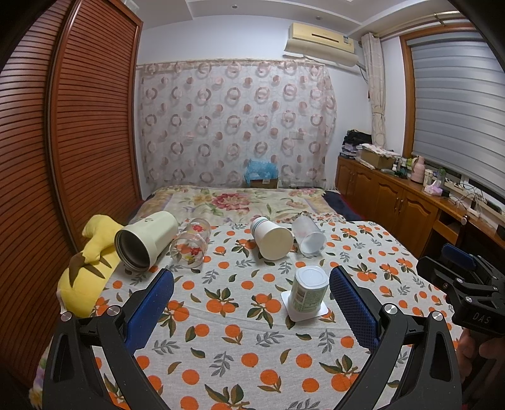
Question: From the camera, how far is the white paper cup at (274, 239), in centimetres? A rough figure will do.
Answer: Depth: 36 cm.

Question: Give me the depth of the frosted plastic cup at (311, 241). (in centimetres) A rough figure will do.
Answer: Its depth is about 38 cm.

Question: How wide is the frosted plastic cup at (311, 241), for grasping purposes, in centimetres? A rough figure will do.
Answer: Looks like 5 cm.

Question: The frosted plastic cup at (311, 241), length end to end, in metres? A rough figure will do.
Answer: Estimated 0.09 m.

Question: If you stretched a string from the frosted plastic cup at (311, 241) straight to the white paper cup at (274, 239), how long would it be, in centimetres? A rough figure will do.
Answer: Looks like 8 cm.

